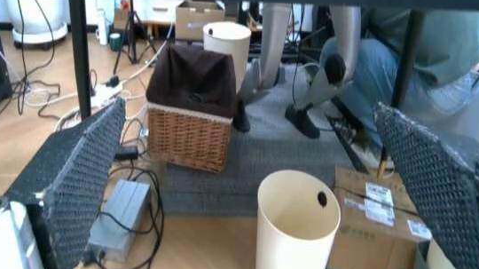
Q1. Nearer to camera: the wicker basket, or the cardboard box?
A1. cardboard box

